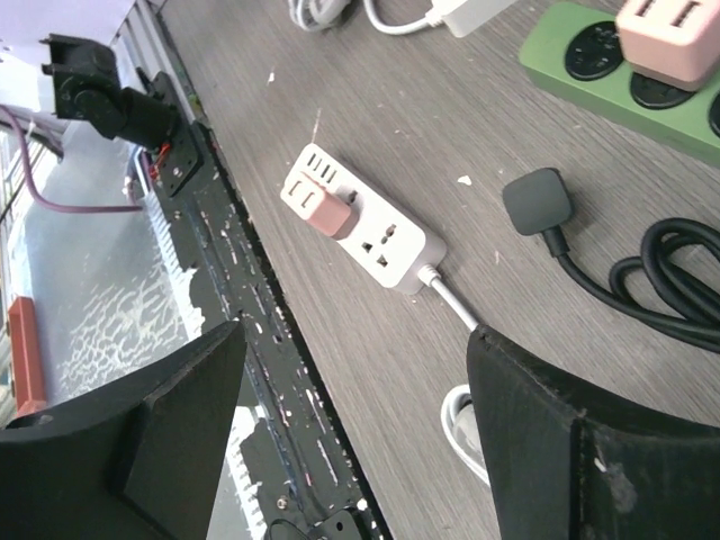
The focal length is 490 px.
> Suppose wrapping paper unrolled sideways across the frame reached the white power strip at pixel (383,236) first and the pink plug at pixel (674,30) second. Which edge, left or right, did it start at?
left
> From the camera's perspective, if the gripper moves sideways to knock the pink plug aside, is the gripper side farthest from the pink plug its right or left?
left
